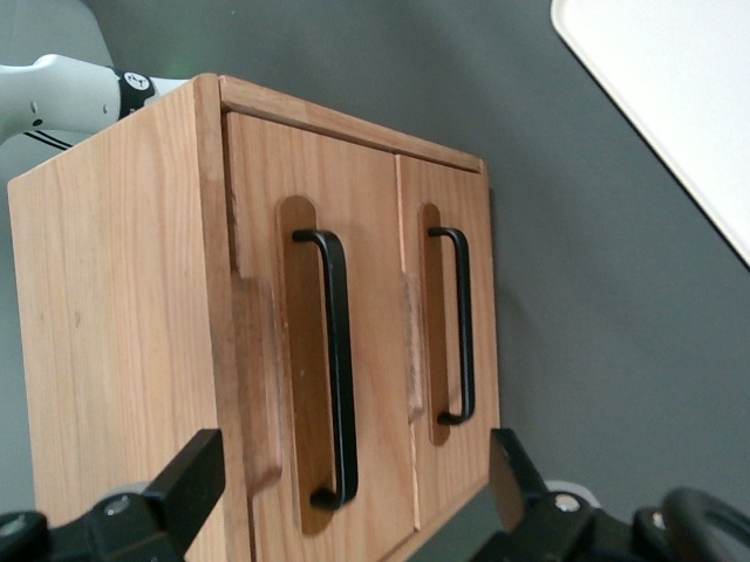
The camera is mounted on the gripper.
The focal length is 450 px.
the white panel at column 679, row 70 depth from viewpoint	38 cm.
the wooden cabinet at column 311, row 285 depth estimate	28 cm.
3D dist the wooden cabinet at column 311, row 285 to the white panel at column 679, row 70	36 cm.
